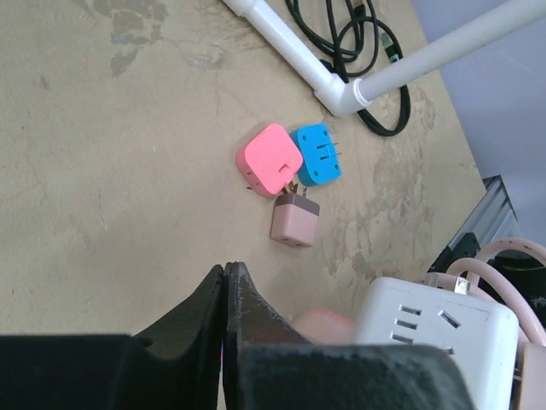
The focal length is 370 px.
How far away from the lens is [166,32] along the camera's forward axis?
1.074ft

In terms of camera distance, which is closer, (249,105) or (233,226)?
(233,226)

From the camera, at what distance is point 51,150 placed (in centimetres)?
25.0

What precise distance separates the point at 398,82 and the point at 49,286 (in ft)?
1.198

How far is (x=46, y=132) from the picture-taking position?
0.250 meters

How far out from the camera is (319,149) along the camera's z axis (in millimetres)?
406

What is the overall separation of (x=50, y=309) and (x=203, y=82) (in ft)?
0.757

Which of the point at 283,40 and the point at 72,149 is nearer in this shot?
the point at 72,149

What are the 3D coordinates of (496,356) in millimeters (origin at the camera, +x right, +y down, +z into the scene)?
(81, 55, 137)

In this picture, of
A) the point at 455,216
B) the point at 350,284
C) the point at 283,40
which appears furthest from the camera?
the point at 455,216

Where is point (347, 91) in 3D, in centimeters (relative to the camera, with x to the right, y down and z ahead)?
(8.3, -12.7, 41.8)

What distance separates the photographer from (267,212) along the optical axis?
1.198 ft

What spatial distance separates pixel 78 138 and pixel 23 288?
0.111m

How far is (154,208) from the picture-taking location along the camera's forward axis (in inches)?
11.48

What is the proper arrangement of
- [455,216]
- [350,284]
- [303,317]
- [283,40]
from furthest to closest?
[455,216] > [350,284] > [283,40] > [303,317]

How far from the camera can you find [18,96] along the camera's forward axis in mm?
243

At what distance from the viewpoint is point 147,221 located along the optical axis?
0.286 metres

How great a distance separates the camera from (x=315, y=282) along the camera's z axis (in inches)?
15.34

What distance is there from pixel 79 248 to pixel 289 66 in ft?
0.988

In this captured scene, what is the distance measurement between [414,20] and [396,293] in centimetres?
63.1

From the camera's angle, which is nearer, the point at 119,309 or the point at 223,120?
the point at 119,309

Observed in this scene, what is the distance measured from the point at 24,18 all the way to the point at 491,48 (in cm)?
70.1

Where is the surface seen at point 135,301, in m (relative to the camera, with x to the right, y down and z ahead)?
(-0.104, 0.073, 0.269)
